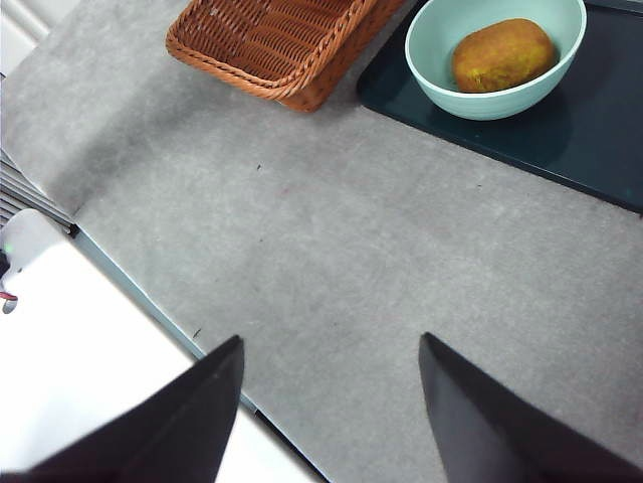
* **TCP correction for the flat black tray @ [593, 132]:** 7 inches to the right, 1 inch up.
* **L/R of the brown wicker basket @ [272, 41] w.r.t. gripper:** Left.
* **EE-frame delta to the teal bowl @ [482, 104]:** 4 inches to the right, 2 inches up, 8 inches forward.
